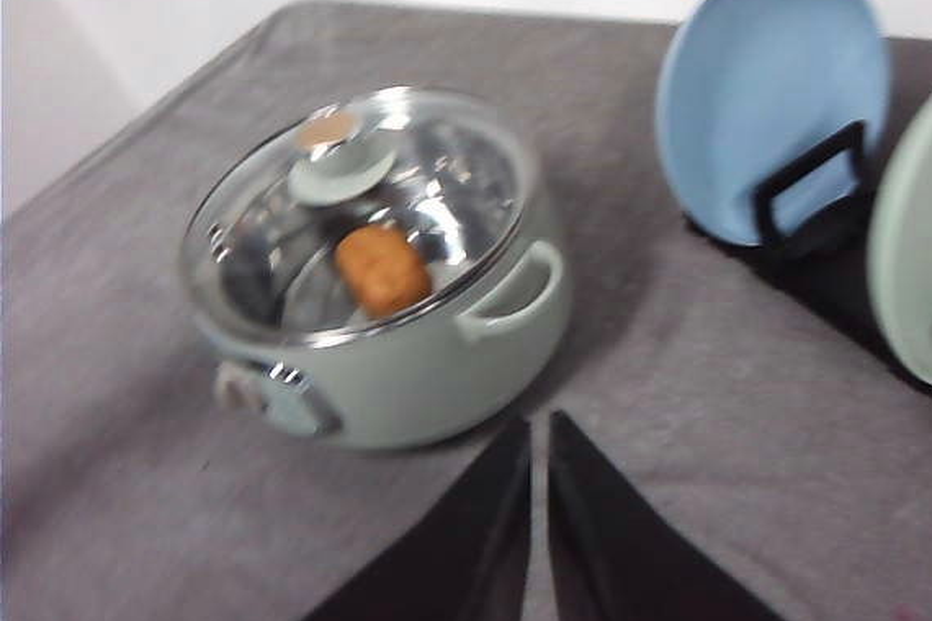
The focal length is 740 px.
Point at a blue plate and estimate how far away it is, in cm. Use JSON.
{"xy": [779, 62], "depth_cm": 52.6}
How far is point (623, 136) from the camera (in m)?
0.694
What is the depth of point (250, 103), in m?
0.896
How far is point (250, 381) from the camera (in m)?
0.443
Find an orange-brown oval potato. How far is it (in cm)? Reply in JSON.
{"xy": [380, 263], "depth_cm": 49.7}
